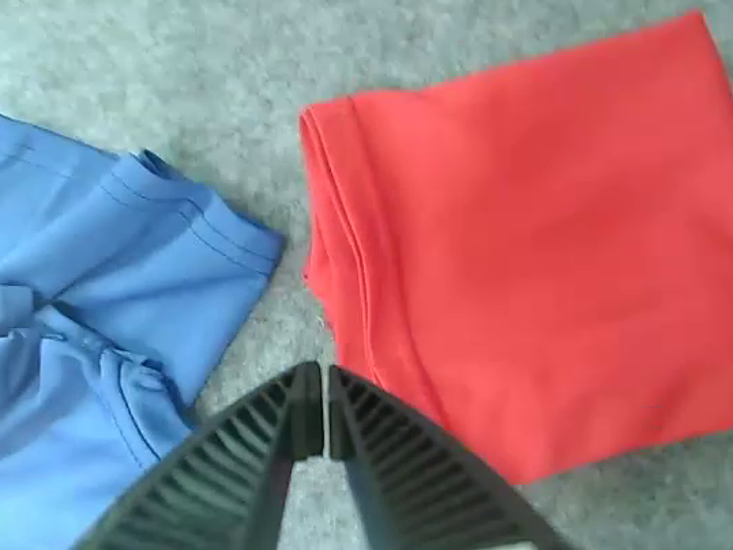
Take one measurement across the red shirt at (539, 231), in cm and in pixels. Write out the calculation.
True span ≈ 15.0 cm
Endpoints: (499, 67), (596, 458)
Apparent span = √((596 − 499)² + (458 − 67)²) = 403 px
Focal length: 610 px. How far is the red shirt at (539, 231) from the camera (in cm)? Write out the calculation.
Distance = focal length × true span / apparent span = 610 × 15.0 / 403 = 22.7 cm
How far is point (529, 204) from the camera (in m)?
0.232
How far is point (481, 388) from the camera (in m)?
0.220
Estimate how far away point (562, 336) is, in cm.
21.9
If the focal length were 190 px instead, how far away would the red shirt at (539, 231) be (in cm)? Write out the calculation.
Distance = focal length × true span / apparent span = 190 × 15.0 / 403 = 7.1 cm
